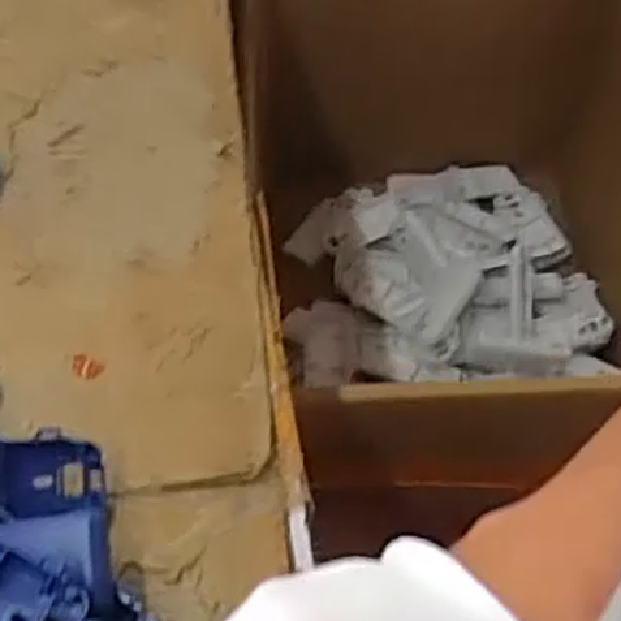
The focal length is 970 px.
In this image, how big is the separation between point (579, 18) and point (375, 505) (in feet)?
1.629

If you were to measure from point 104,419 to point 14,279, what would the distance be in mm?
102

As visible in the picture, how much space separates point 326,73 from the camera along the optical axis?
0.916m

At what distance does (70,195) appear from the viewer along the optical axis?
567 mm

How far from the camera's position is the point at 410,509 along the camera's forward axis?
2.423 feet

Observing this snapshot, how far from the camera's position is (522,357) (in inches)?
34.16

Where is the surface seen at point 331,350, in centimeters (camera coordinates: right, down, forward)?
(2.0, 3.9, 91.3)

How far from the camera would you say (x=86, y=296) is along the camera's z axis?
51.4 cm

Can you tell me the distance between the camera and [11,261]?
1.728 feet

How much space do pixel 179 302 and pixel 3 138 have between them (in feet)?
0.518

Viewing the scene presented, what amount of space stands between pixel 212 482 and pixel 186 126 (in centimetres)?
24.3

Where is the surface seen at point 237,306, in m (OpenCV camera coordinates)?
(-0.039, -0.001, 0.522)

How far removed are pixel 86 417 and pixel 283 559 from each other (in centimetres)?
11.9

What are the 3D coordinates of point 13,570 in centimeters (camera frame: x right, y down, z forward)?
(-11.8, 10.4, 38.3)

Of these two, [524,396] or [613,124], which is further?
[613,124]

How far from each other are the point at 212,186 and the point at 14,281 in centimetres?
12.6

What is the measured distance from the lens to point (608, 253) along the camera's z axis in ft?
3.111

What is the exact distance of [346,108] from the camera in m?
0.956

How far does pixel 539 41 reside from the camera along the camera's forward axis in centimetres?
92.5
